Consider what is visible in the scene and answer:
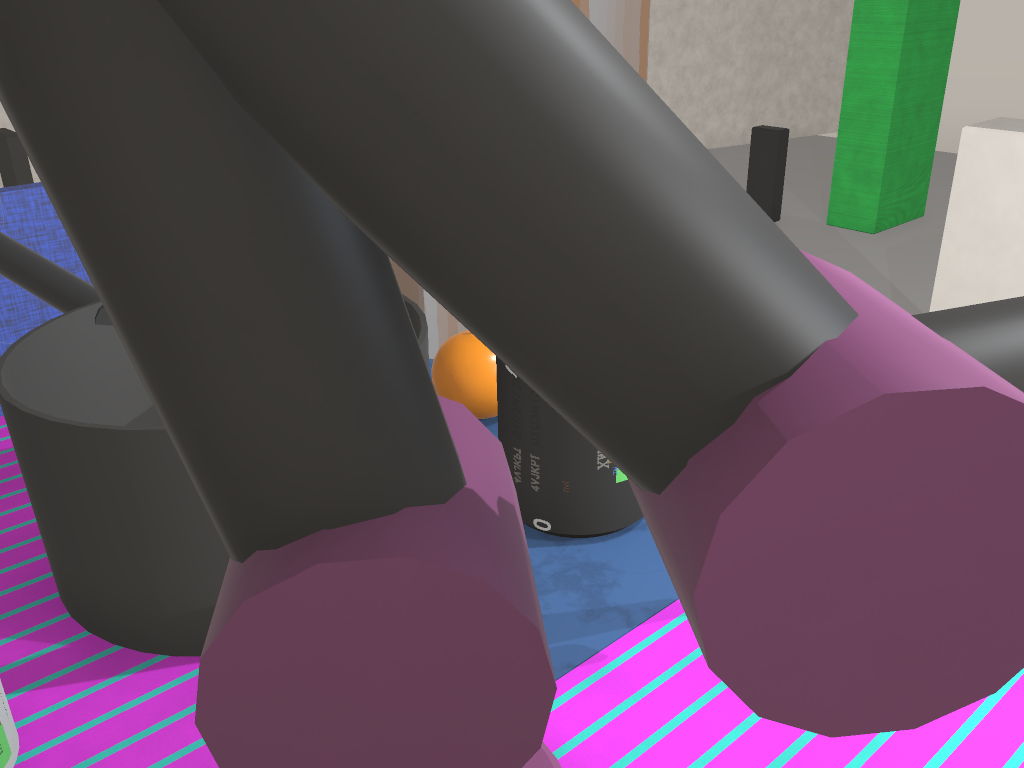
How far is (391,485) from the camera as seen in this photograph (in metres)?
0.214

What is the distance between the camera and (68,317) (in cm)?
48.3

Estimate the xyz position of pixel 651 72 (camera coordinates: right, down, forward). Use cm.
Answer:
(67.2, -150.0, 445.6)

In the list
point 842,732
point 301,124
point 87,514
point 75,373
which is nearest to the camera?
point 301,124

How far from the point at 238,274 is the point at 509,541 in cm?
9.7

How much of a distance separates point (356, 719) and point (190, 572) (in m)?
0.200

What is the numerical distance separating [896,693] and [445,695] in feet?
0.326

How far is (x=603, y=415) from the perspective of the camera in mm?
193

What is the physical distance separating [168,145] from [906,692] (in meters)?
0.186

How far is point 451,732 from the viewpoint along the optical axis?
0.727 feet

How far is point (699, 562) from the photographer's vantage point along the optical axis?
7.04 inches

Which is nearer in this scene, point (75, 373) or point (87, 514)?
point (87, 514)

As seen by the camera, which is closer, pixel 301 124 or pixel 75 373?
pixel 301 124

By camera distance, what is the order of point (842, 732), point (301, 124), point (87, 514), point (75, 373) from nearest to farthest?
point (301, 124) → point (842, 732) → point (87, 514) → point (75, 373)

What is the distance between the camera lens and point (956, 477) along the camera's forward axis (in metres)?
0.174

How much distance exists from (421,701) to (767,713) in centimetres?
7.8

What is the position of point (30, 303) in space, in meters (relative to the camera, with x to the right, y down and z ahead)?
(-0.424, -0.071, 0.815)

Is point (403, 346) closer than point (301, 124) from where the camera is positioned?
No

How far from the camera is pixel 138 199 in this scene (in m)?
0.177

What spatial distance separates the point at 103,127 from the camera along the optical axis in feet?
0.561

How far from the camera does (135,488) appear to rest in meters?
0.373

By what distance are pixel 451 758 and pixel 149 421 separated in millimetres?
378

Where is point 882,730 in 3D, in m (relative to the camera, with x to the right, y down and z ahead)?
(0.080, 0.075, 0.200)
